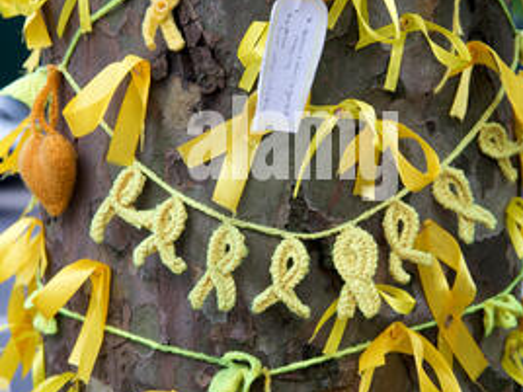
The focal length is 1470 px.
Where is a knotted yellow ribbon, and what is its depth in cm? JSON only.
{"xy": [449, 297], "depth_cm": 139.4}
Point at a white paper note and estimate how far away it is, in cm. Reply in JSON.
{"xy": [289, 59], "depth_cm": 128.6}
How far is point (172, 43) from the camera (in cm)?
134.7
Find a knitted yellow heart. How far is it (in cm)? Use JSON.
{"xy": [47, 153], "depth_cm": 141.6}
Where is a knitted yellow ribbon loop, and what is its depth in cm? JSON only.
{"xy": [356, 272], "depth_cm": 134.7}
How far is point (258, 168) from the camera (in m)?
1.341
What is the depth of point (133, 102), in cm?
136.3
